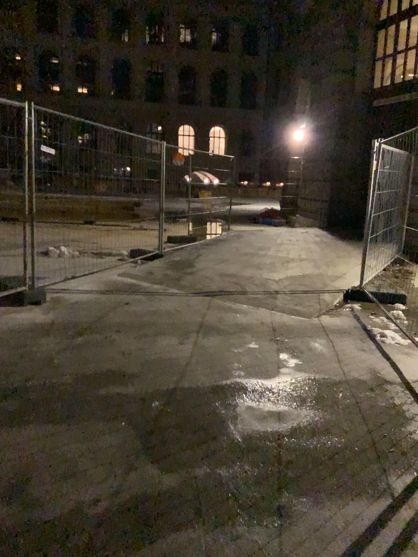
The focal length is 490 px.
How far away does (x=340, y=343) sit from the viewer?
4.34m

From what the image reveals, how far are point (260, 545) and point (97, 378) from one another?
1.75 metres

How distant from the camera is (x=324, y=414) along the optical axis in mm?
2969

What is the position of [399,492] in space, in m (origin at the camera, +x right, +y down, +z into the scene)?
(0.88, 0.98, 2.24)

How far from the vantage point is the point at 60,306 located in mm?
4866

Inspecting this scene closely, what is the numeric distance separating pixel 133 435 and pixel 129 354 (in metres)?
1.18

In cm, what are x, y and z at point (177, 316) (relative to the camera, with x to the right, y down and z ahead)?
(-31, 37, 483)

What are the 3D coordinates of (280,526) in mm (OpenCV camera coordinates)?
(289, 1004, 1970)

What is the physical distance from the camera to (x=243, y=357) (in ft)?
12.6

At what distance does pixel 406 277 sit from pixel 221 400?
9.12ft

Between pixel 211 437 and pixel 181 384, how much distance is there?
26.7 inches

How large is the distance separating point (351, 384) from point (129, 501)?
1939 millimetres

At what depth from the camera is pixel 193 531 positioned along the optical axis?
1917 millimetres

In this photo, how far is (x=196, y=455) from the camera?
244 centimetres

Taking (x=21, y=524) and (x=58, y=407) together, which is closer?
(x=21, y=524)

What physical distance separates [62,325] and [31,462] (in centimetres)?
215

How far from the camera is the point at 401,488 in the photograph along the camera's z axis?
2269 mm

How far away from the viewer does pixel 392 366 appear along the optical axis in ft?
12.7

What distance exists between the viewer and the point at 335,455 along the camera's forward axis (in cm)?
252
